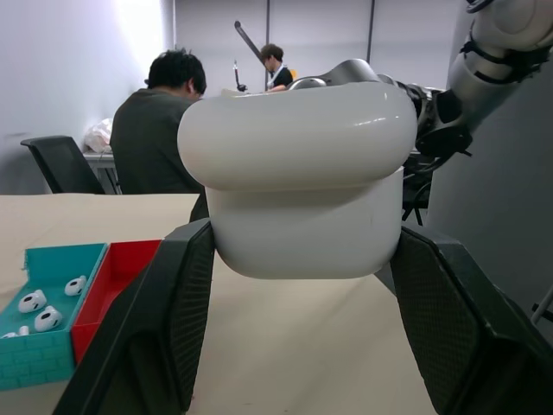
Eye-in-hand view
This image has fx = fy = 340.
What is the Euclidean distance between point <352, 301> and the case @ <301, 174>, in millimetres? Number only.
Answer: 338
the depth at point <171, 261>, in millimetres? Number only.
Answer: 72
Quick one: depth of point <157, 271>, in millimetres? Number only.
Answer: 69
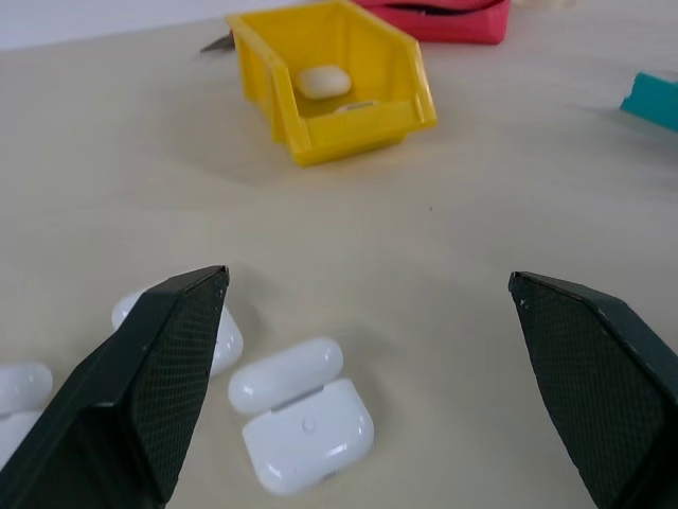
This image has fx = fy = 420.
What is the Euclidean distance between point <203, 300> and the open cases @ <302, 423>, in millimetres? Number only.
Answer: 105
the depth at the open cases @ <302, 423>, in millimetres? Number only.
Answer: 172
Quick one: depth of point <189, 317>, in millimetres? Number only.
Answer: 77
